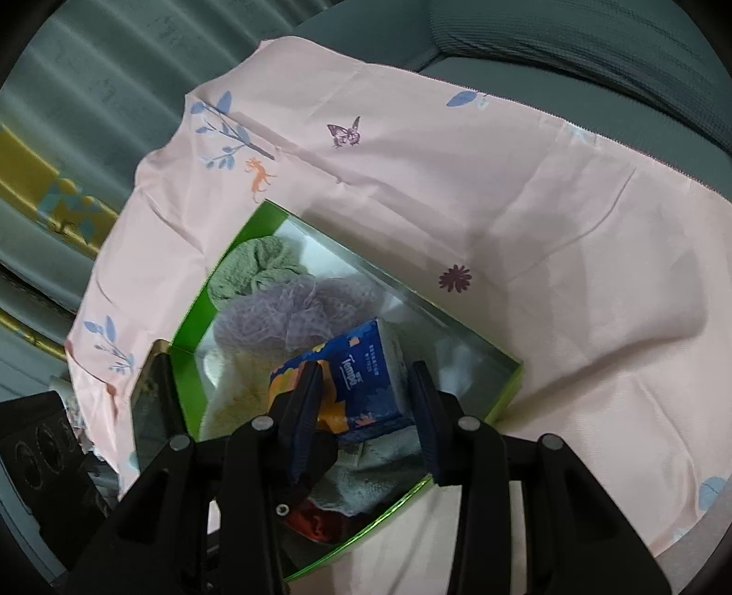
(1) The spot at x=367, y=366 or the spot at x=154, y=403, which one's closer?
Solution: the spot at x=367, y=366
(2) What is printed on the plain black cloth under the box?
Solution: The cloth is pale pink, not plain black; it has plants, a butterfly and other small motifs.
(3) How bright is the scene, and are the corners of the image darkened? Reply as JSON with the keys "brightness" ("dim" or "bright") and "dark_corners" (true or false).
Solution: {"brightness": "dim", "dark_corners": true}
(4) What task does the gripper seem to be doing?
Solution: Picking up or placing a pack in a box
